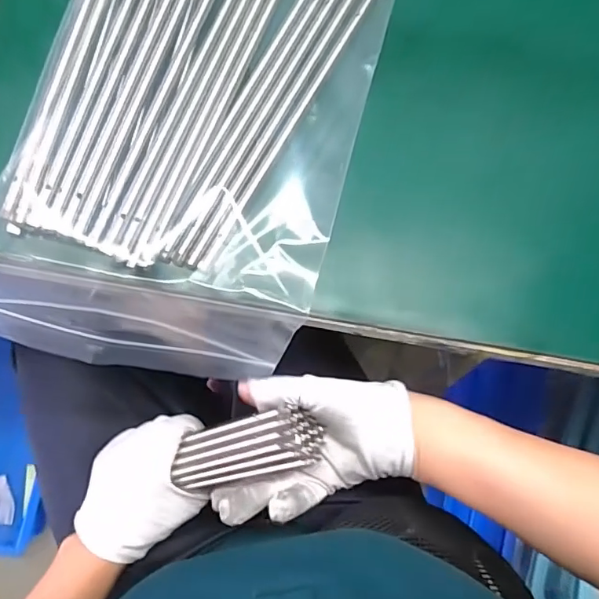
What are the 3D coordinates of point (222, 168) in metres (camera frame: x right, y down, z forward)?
(-0.049, -0.079, 0.326)

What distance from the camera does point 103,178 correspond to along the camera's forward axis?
1.005 feet

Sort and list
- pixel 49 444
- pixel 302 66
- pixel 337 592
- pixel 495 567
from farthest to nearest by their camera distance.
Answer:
1. pixel 49 444
2. pixel 495 567
3. pixel 302 66
4. pixel 337 592

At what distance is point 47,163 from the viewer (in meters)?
0.301

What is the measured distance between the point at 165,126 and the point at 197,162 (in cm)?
2.9

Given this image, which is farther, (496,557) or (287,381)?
(496,557)

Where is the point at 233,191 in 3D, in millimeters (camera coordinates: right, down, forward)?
(-42, -65, 324)

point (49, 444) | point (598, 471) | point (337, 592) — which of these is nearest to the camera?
point (337, 592)

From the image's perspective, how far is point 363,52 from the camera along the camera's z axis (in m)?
0.356

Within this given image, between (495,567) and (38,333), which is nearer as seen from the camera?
(38,333)

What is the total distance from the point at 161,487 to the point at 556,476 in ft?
0.897

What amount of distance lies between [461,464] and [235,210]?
0.721 feet

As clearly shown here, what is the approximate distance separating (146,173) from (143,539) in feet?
0.897

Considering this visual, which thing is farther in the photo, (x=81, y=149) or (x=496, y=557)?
(x=496, y=557)

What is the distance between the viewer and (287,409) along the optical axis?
1.113 ft

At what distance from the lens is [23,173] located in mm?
297

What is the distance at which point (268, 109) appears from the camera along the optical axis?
1.120 ft

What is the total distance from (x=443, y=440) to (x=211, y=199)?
218 millimetres

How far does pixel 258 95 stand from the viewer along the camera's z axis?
34.1 centimetres

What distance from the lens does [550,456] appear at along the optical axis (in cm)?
31.1

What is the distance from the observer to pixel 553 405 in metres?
0.809

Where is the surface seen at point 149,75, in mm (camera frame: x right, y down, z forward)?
(-93, -134, 325)

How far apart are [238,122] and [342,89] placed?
0.235 ft
